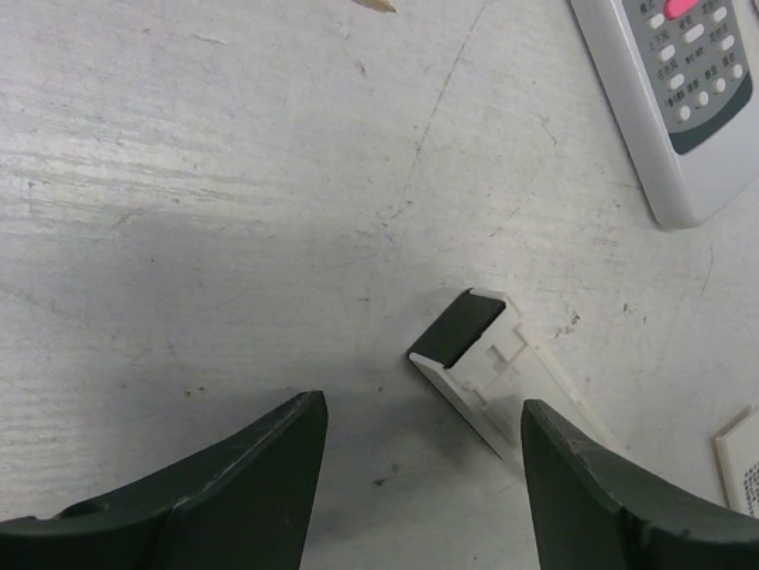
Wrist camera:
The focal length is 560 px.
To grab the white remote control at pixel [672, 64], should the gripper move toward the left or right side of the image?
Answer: right
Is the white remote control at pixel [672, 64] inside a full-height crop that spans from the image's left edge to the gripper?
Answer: no
